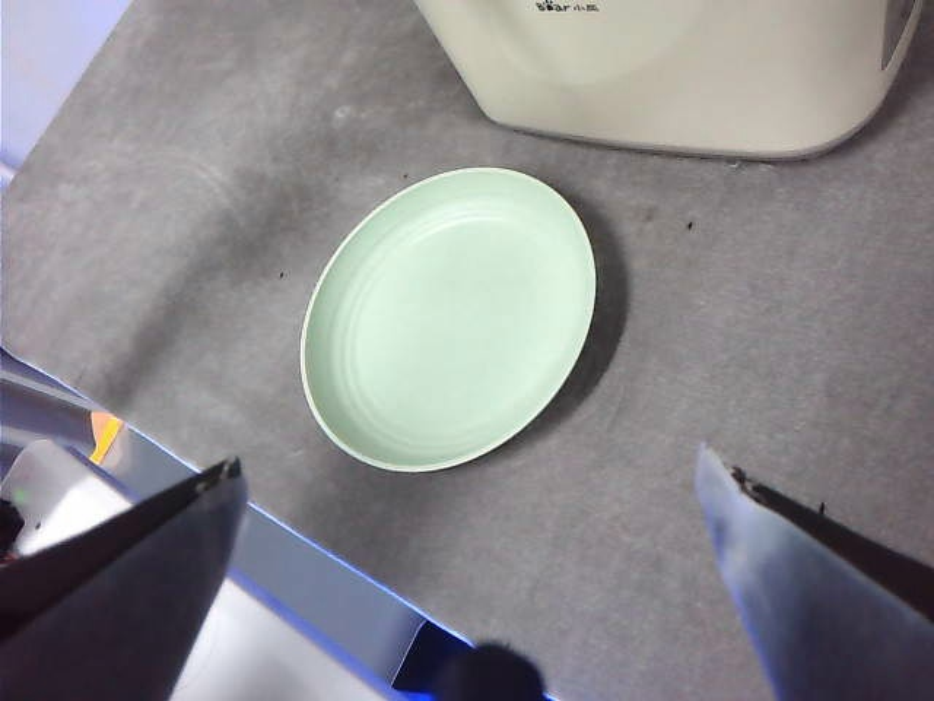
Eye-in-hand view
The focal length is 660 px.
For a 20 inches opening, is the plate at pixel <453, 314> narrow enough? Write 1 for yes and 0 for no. 1
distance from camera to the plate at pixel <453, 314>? 16.1 inches.
